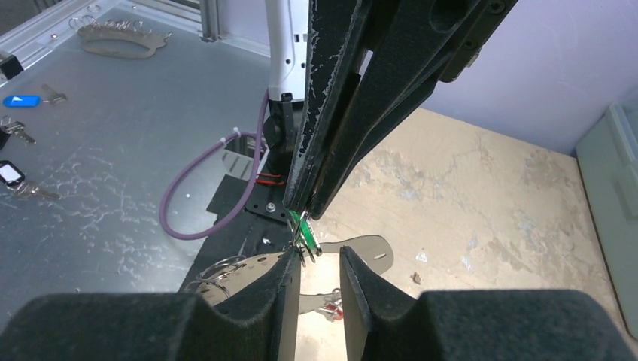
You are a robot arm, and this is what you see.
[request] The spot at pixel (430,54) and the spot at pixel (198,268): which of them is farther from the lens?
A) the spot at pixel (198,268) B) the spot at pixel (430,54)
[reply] A
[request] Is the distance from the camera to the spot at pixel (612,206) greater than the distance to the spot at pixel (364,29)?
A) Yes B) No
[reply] A
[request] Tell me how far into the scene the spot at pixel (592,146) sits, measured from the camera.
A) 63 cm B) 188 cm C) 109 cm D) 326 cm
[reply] A
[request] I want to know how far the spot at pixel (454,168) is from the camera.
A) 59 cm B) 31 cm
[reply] A
